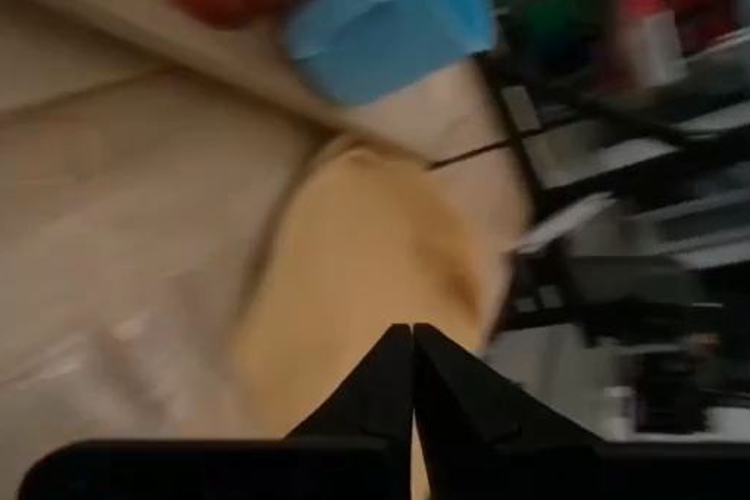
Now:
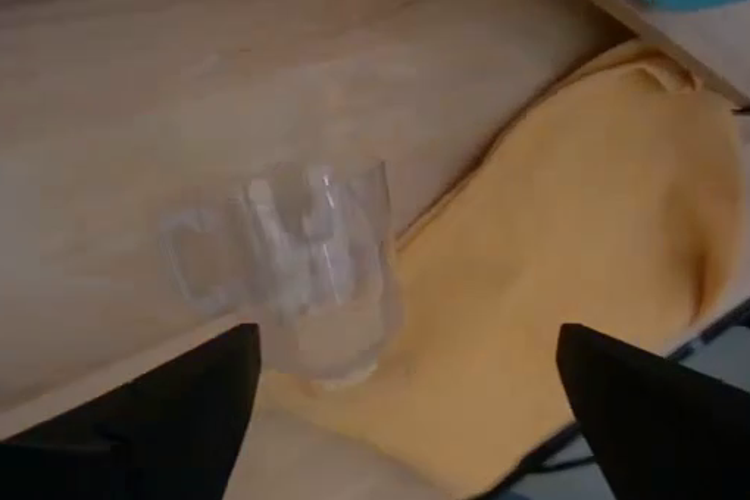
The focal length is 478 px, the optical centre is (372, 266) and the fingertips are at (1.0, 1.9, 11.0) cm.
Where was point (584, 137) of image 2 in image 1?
[336, 215]
